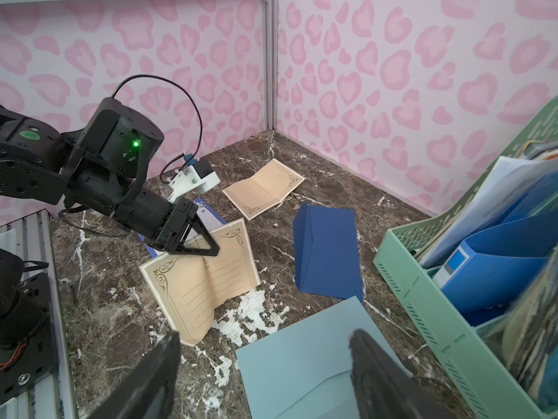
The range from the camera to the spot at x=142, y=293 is 41.3 centimetres.
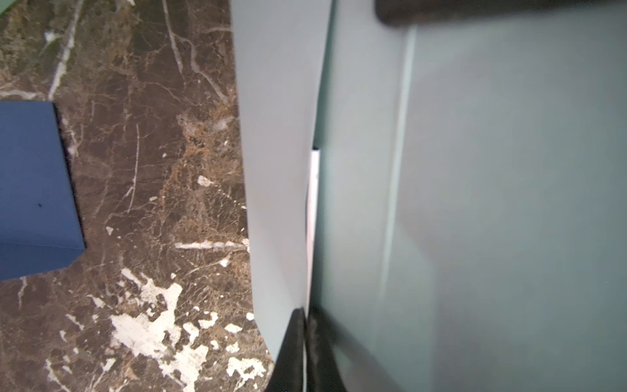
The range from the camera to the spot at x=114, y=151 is 16.4 centimetres.
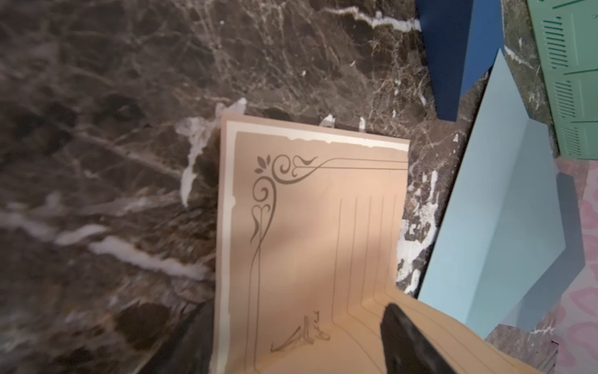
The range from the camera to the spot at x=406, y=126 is 15.4 centimetres.
